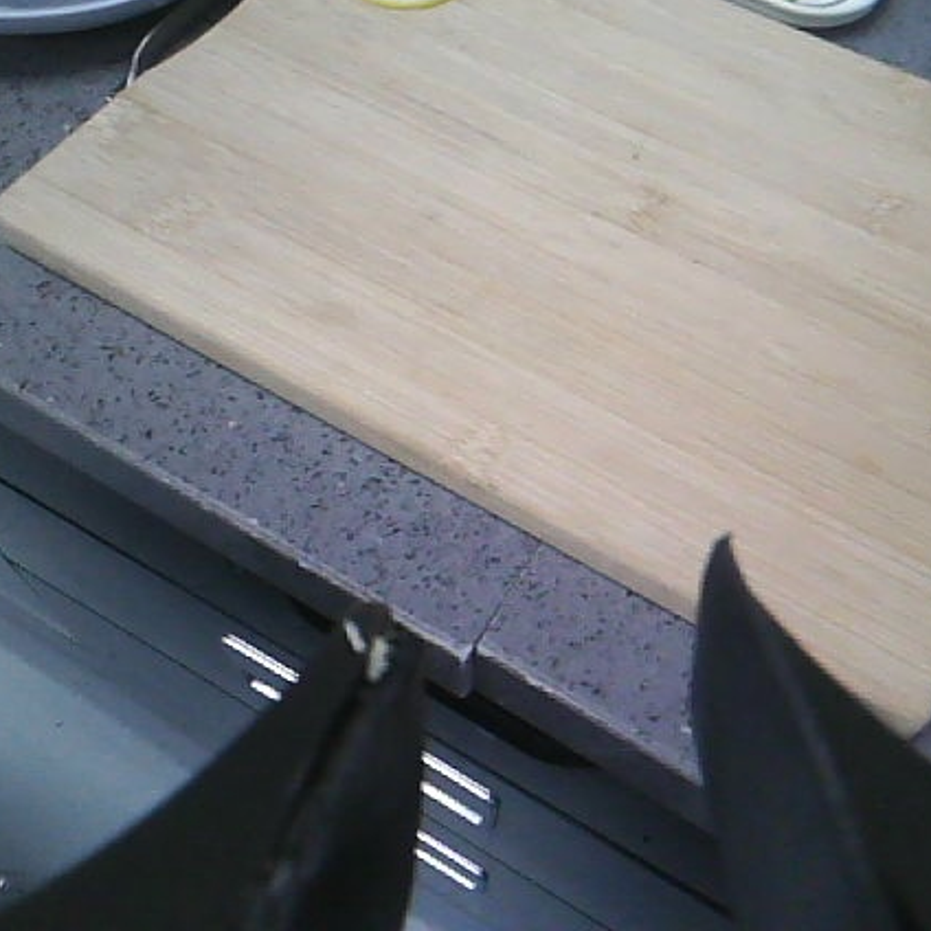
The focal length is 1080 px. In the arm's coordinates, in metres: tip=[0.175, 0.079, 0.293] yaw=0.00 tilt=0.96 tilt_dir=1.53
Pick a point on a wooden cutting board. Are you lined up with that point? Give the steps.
Wooden cutting board: at (653, 266)
Spot straight below the gripper: (521, 925)
Gap right in the image ≈ 0.045 m
Gap up in the image ≈ 0.197 m
Image right, in the arm's axes = (cos(yaw), sin(yaw)) = (cos(0.00), sin(0.00)) = (1.000, 0.000)
Image up, in the arm's axes = (-sin(yaw), cos(yaw)) = (0.000, 1.000)
Move = gap right * image right + gap up * image up = 0.045 * (1.000, 0.000) + 0.197 * (0.000, 1.000) = (0.045, 0.197) m
New position = tip + move = (0.175, 0.079) + (0.045, 0.197) = (0.220, 0.276) m
Distance to move = sqrt(0.045^2 + 0.197^2) = 0.202 m
Lined up (within 0.02 m)? 0.202 >= 0.02, so no
